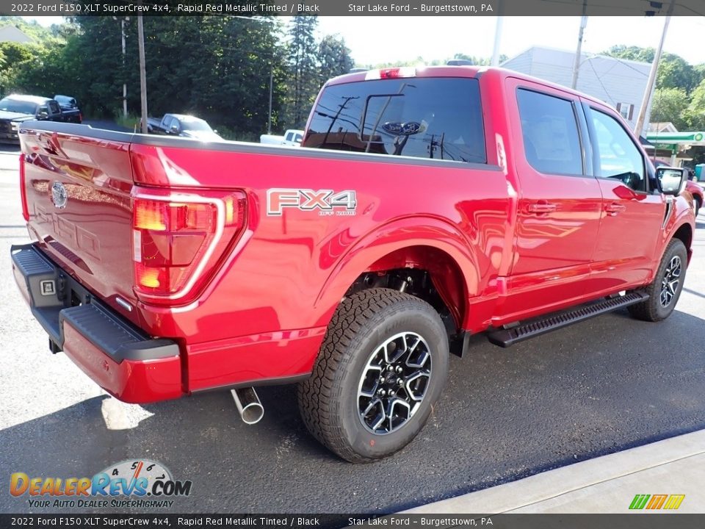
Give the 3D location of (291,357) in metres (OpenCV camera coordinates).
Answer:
(-0.26, 0.39, 2.28)

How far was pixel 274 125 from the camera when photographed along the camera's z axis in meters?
42.0

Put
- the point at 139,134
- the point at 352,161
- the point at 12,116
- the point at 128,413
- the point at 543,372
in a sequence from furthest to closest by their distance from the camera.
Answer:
the point at 12,116
the point at 543,372
the point at 128,413
the point at 352,161
the point at 139,134

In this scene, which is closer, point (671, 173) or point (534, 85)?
point (534, 85)

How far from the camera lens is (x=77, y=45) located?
47.5 metres

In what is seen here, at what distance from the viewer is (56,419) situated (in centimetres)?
289

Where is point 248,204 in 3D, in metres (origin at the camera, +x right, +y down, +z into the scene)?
(-0.38, -0.22, 1.99)

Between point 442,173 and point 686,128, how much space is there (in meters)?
73.0

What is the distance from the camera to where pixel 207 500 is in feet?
7.82

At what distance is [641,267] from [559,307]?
4.27ft

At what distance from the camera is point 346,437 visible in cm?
250

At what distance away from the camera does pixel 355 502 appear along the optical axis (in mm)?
2430

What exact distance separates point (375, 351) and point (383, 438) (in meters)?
0.47

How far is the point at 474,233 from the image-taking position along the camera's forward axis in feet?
9.56

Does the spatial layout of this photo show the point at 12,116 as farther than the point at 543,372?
Yes

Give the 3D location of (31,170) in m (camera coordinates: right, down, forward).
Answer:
(-1.81, -0.53, 3.03)

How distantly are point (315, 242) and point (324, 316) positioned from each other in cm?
34

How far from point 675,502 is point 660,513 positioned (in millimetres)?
130

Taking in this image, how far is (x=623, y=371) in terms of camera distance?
4.12 metres

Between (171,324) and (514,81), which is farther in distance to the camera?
(514,81)

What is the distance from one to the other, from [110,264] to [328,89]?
8.20 ft

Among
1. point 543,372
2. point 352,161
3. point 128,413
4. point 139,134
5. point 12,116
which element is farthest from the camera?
point 12,116

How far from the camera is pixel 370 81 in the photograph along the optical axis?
12.4 feet
